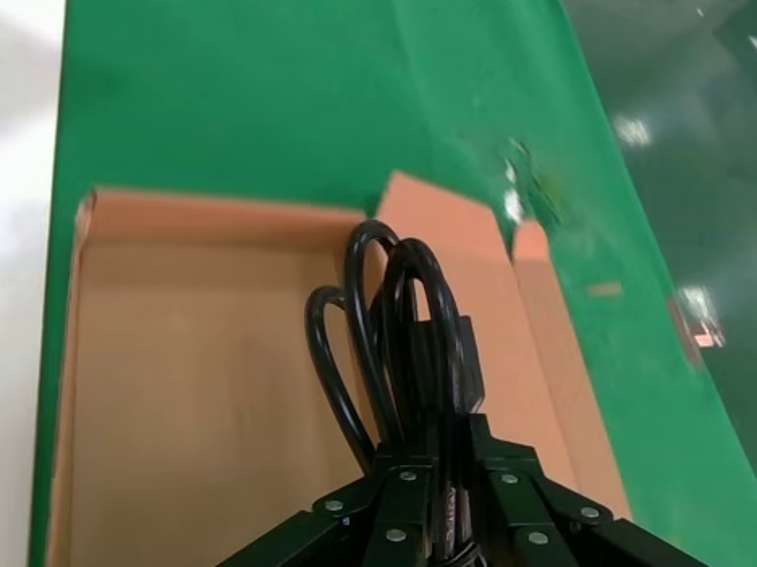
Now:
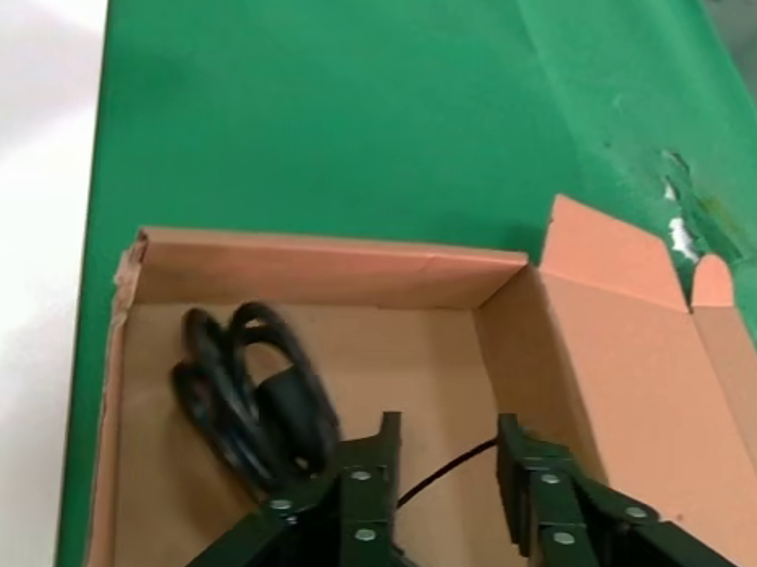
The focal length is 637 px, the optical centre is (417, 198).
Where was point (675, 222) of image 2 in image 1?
[509, 195]
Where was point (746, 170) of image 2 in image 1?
[582, 156]
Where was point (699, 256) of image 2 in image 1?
[523, 221]
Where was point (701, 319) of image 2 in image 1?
[519, 268]
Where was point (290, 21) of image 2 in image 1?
[205, 39]
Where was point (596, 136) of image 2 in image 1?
[452, 128]
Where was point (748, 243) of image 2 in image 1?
[570, 212]
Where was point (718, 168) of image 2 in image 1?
[557, 155]
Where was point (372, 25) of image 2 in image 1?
[272, 40]
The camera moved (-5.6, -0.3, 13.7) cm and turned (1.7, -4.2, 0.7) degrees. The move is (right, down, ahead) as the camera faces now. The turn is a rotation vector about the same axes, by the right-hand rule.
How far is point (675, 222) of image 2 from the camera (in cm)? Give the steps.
In image 1: (509, 195)
Lens distortion: small
Corrected for the turn = (509, 195) rotated by (-1.7, 4.2, -0.7) degrees = (557, 213)
Disparity in x = 557 - 675 = -118 px
Pixels from centre = 557 - 417 = 140 px
Depth = (focal length × move right - pixels from centre × move ahead) / disparity = (637 × (-5.6) - 140 × 13.7) / (-118) = (-3567.2 - 1918) / (-118) = -5485.2 / (-118) = 46.5 cm
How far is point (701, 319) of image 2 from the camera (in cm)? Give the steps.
In image 1: (519, 268)
Lens distortion: small
Corrected for the turn = (519, 268) rotated by (-1.7, 4.2, -0.7) degrees = (569, 287)
Disparity in x = 569 - 701 = -132 px
Pixels from centre = 569 - 417 = 152 px
Depth = (focal length × move right - pixels from centre × move ahead) / disparity = (637 × (-5.6) - 152 × 13.7) / (-132) = (-3567.2 - 2082.4) / (-132) = -5649.6 / (-132) = 42.8 cm
